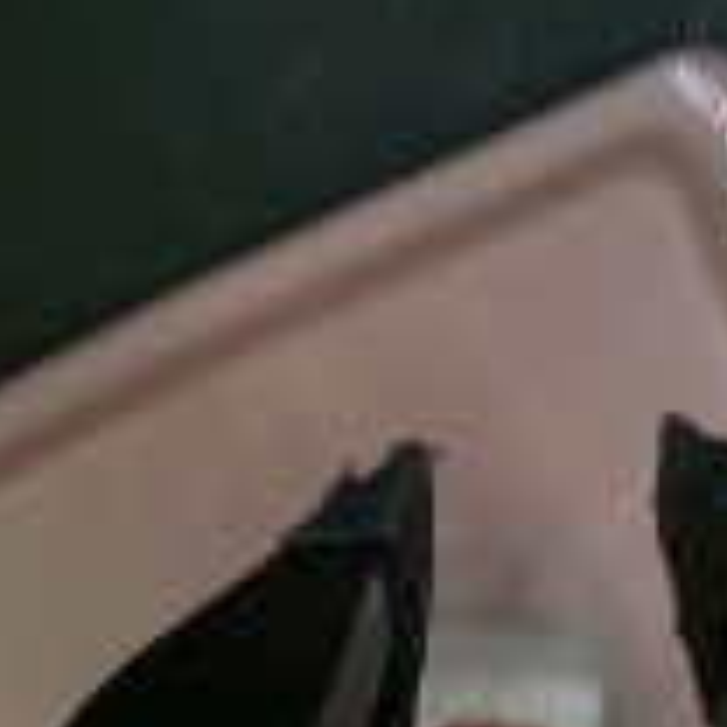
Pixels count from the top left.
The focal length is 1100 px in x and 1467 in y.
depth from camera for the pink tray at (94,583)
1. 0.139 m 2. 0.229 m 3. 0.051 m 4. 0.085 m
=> 2.
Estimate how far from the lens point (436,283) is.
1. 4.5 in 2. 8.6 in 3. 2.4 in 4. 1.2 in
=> 2.
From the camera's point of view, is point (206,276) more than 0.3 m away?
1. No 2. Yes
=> 1.
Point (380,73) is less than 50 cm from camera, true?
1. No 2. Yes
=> 2.
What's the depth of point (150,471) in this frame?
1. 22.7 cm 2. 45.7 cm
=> 1.
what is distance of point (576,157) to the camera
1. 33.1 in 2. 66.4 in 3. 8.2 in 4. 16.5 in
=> 3.
